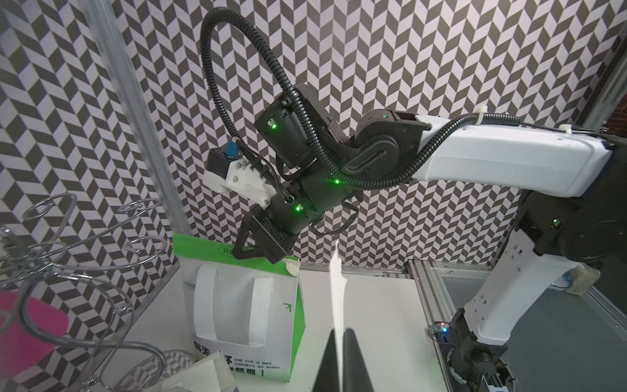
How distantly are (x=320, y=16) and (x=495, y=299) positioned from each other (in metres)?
0.558

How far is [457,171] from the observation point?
22.0 cm

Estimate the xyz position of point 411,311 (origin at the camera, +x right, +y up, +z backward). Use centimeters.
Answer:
(20.6, -24.8, -57.7)

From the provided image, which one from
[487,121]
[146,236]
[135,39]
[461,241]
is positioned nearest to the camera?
[487,121]

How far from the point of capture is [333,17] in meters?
0.415

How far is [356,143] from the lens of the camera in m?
0.214

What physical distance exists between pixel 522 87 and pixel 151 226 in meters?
0.912

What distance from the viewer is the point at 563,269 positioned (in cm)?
27.9

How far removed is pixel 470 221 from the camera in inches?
25.58

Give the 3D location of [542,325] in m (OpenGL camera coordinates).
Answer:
(0.538, -0.274, -0.560)

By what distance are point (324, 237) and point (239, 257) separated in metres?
0.383

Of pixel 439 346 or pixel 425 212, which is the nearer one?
pixel 439 346

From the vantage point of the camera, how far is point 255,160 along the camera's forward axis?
0.261m

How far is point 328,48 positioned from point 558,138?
402 mm

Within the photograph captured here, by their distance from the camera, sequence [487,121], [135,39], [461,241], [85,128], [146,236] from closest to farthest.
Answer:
1. [487,121]
2. [85,128]
3. [135,39]
4. [146,236]
5. [461,241]

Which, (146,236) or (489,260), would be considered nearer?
(146,236)

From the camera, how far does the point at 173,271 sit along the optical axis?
619 millimetres

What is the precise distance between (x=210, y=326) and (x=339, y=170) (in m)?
0.349

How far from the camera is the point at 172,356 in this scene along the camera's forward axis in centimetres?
44.0

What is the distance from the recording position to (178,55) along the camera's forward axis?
44.7 cm

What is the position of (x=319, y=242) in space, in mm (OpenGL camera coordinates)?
(-41, -97, -707)

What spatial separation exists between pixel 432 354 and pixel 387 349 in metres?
0.101
